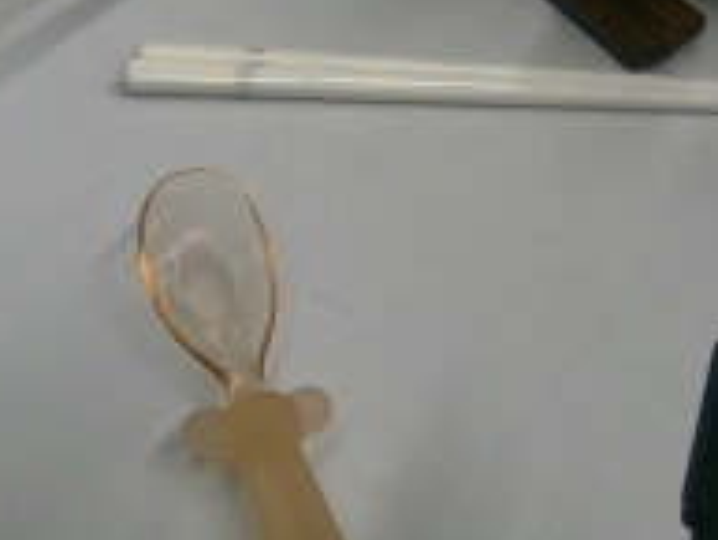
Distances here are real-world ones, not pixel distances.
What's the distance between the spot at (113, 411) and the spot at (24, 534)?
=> About 1.1 inches apart.
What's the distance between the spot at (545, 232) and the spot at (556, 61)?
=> About 3.0 inches apart.
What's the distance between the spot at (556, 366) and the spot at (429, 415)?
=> About 1.3 inches apart.
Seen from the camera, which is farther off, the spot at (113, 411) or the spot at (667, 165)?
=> Farther: the spot at (667, 165)
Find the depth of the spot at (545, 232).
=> Its depth is about 8.2 inches.
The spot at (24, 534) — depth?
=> Its depth is about 5.0 inches.
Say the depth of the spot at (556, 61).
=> 10.3 inches.
